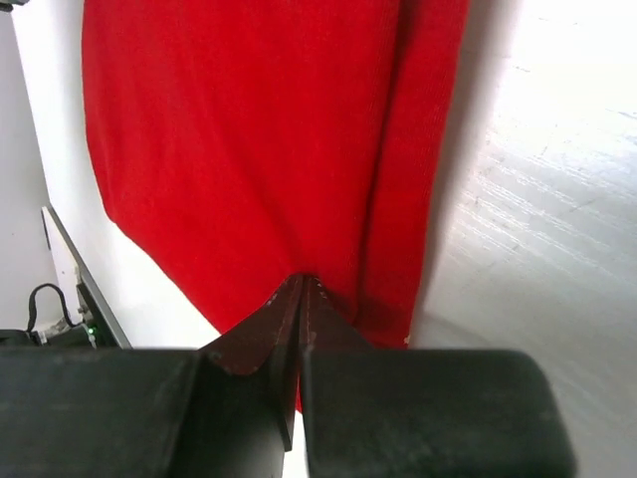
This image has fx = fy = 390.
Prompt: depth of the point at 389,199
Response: 0.109 meters from the camera.

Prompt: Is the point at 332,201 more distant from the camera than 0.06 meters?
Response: yes

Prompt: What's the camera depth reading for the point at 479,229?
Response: I'd say 0.102 meters.

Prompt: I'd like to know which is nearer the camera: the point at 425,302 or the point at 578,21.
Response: The closer one is the point at 578,21.

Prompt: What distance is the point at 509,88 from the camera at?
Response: Roughly 0.086 meters from the viewpoint.

